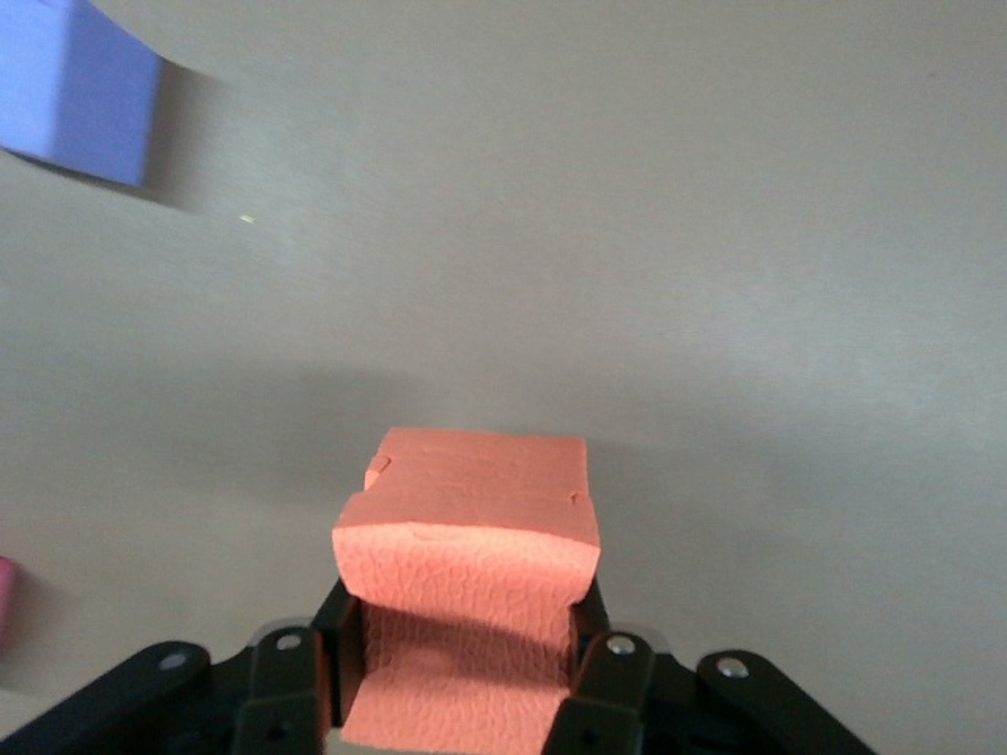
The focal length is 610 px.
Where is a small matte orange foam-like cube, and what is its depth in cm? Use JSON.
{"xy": [466, 543], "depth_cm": 13.1}
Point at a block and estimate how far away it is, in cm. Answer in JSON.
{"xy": [79, 79], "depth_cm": 22.2}
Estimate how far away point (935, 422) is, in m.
0.302
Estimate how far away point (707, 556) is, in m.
0.308
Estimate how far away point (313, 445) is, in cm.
29.4
